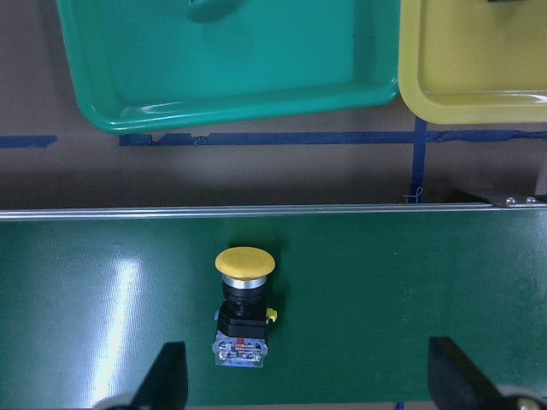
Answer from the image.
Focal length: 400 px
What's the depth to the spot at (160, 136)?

Around 326 millimetres.

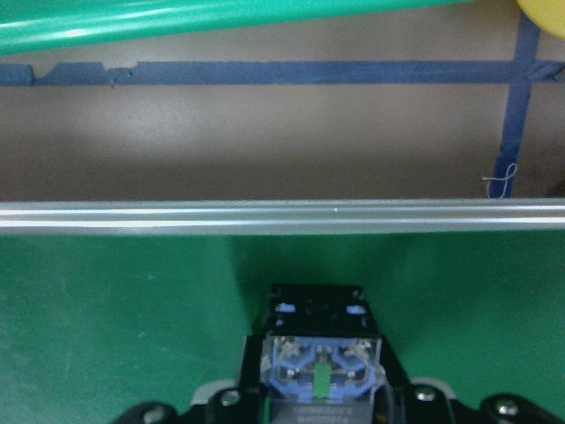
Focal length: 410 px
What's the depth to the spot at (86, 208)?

Around 152 millimetres.

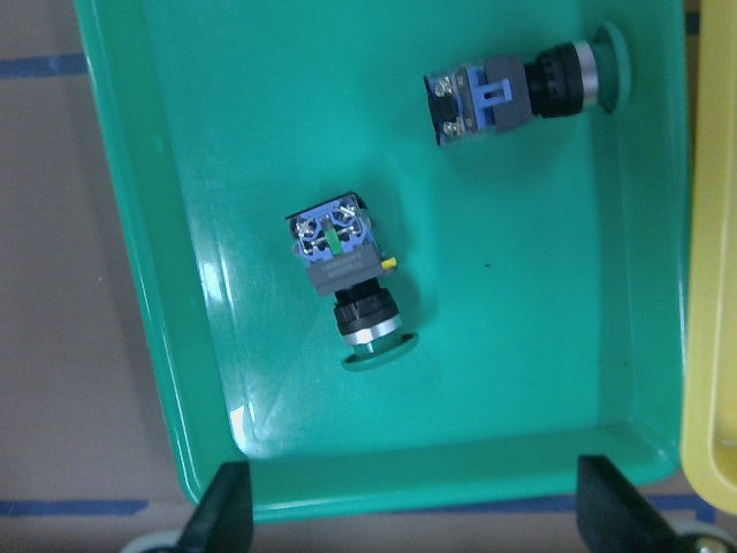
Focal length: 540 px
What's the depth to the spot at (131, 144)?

Around 240 millimetres.

